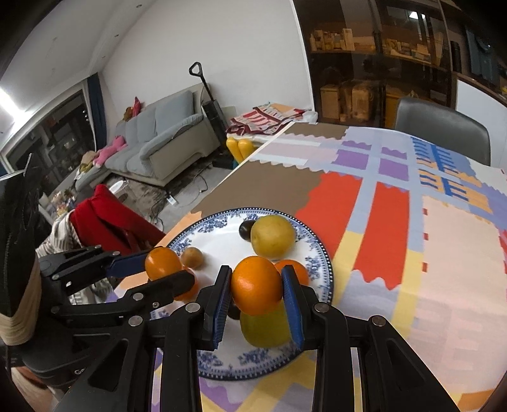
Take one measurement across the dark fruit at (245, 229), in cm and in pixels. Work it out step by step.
Real span ≈ 2.4 cm
Edges: (243, 239), (248, 220)
Span in the image = √((248 − 243)² + (239 − 220)²) = 20 px
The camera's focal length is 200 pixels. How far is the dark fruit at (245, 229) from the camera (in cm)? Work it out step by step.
Distance = focal length × real span ÷ span in the image = 200 × 2.4 ÷ 20 = 24.0 cm
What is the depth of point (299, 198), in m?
0.284
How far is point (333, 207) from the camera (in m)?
0.257
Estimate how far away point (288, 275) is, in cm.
10.4
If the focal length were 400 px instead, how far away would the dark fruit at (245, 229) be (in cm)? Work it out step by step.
Distance = focal length × real span ÷ span in the image = 400 × 2.4 ÷ 20 = 48.0 cm
